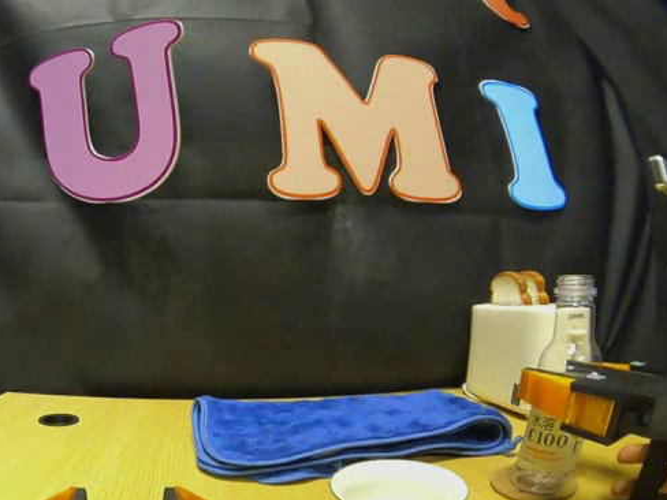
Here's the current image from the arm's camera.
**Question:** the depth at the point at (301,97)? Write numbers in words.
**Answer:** Six hundred ninety millimetres.

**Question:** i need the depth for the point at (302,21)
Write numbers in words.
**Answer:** Seven hundred forty-three millimetres.

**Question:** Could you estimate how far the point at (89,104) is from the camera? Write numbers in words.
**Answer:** Five hundred ninety-one millimetres.

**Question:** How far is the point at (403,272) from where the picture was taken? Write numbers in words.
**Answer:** Seven hundred thirty-six millimetres.

